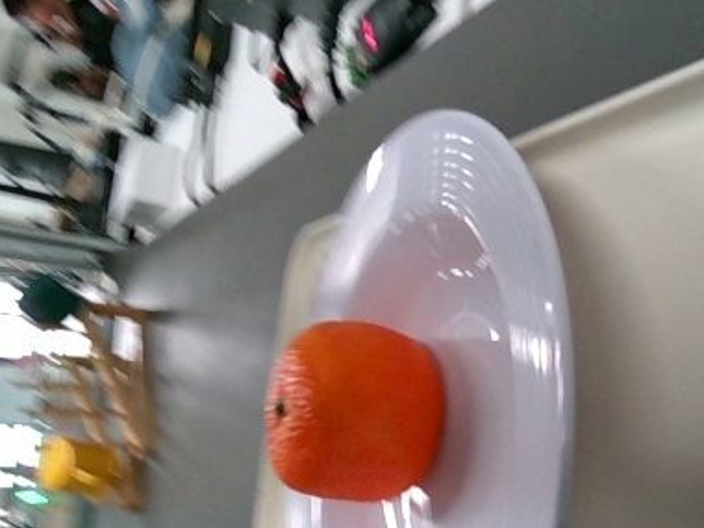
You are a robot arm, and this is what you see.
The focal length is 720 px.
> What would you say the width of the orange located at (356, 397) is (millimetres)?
The orange located at (356, 397): about 65 millimetres.
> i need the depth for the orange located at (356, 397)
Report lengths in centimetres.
24.3 centimetres or so.
